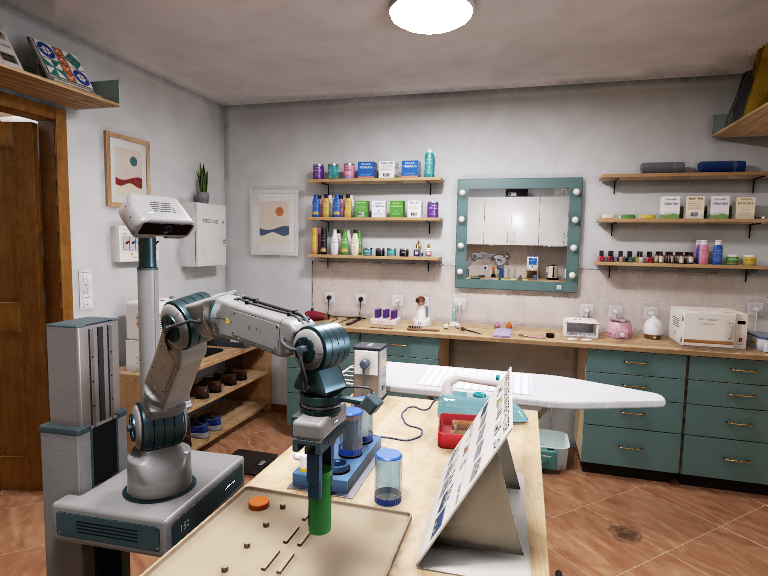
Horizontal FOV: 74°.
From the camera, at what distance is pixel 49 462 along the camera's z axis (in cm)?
120.0

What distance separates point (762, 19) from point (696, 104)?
2.779ft

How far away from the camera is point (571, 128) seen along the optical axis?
3.410 m

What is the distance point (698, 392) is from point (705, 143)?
156.6 cm

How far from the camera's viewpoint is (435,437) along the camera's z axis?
145.6 centimetres

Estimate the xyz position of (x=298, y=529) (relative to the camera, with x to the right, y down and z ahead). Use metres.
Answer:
(-0.164, 0.463, 0.969)

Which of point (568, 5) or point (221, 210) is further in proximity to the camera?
point (221, 210)

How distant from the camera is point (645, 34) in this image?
257.5 centimetres

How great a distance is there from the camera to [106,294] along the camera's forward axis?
119.09 inches

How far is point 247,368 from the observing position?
418.9 cm

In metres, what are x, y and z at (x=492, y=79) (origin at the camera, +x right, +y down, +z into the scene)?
(0.714, -1.372, 3.321)

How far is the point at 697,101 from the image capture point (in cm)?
319.9

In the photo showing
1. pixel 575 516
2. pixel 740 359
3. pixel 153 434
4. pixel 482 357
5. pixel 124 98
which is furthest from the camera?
pixel 482 357

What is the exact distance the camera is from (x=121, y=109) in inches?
121.12

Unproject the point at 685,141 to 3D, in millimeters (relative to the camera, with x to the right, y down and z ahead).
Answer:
(1932, -939, 3234)

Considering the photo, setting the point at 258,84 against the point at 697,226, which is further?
the point at 258,84

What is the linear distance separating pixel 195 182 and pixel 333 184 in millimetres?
1031

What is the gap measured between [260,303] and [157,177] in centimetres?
294.2

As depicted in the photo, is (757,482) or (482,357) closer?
(757,482)

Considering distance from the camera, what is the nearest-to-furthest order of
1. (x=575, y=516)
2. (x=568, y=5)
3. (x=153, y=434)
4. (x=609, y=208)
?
(x=153, y=434)
(x=568, y=5)
(x=575, y=516)
(x=609, y=208)

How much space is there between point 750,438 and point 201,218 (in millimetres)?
3725

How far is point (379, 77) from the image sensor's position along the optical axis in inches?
130.80

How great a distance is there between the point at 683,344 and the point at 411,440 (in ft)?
7.454
